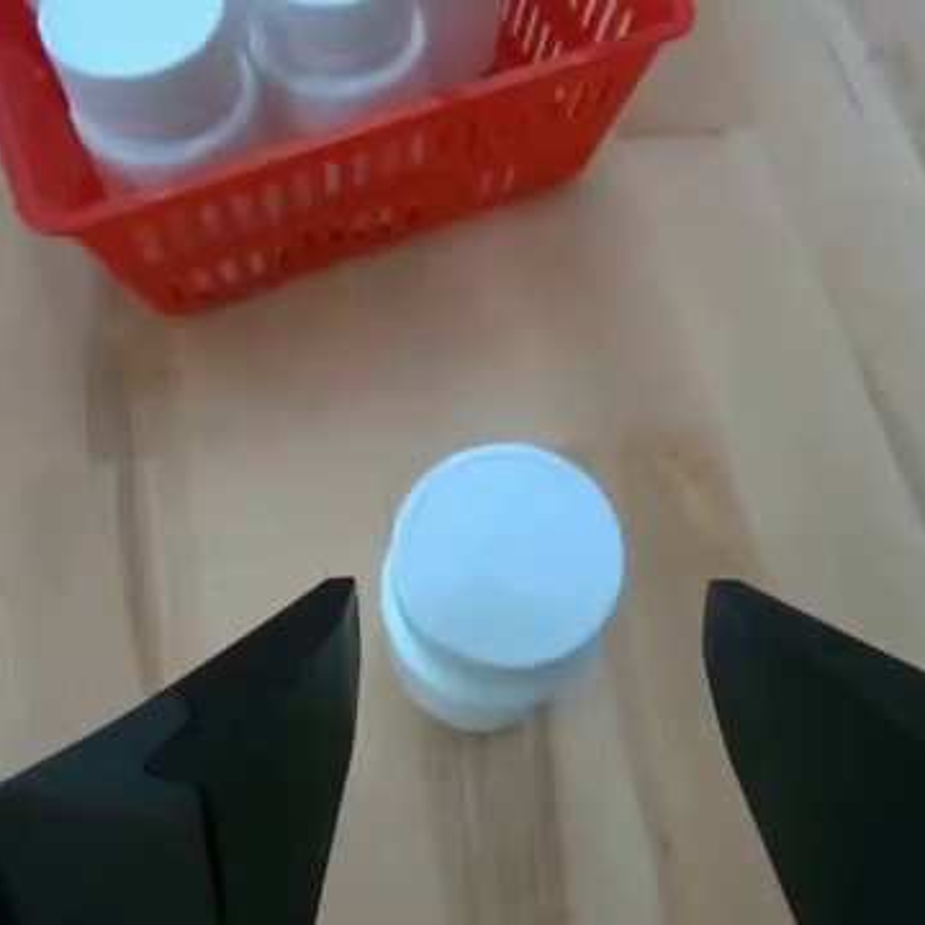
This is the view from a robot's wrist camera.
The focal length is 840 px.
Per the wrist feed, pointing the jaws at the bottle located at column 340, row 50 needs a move up.
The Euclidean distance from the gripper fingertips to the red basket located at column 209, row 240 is 14.0 centimeters.
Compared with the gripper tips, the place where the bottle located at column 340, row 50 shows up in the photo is higher.
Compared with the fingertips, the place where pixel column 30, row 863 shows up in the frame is lower.
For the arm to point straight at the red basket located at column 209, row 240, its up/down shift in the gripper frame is 3.9 centimeters up.
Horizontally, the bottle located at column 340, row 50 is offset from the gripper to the left.
